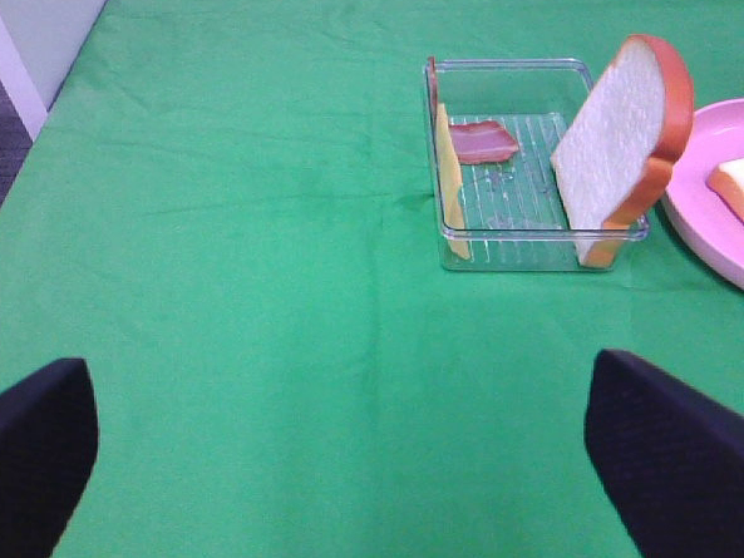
In which lateral direction, left or right, does the plate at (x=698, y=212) sit relative to the gripper? Right.
If the end effector travels 20 cm straight along where it's pointed, does it stop short of the plate? Yes.
